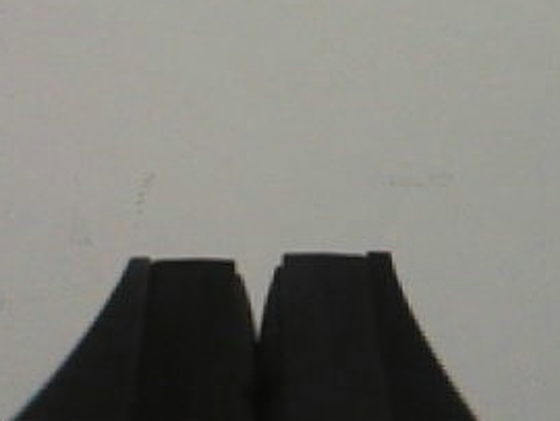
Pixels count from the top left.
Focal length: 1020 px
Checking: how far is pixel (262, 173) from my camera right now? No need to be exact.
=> 93 cm
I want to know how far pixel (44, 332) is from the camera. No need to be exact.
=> 87 cm
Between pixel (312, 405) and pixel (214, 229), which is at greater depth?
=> Pixel (214, 229)
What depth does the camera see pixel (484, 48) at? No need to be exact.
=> 100 cm
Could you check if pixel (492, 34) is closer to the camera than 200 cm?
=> Yep
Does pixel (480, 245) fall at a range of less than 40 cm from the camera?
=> Nope
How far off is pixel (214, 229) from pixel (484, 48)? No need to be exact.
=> 32 cm
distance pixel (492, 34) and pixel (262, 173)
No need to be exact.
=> 28 cm
